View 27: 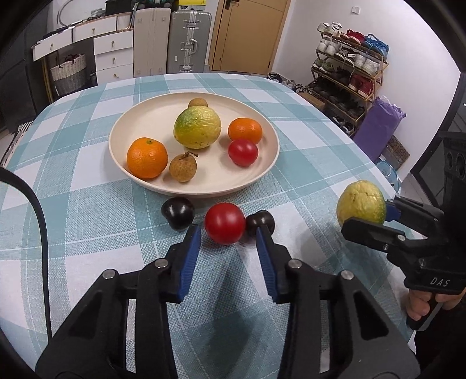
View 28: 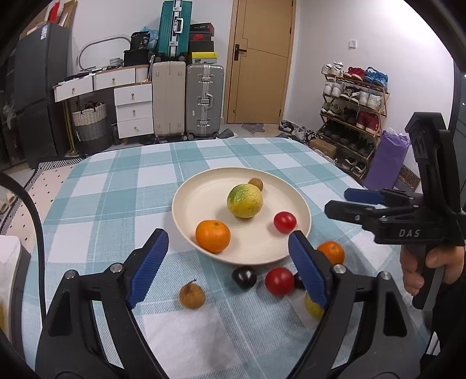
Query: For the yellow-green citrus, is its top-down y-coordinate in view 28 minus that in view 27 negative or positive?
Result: Positive.
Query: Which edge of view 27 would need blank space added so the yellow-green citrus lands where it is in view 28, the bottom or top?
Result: Top.
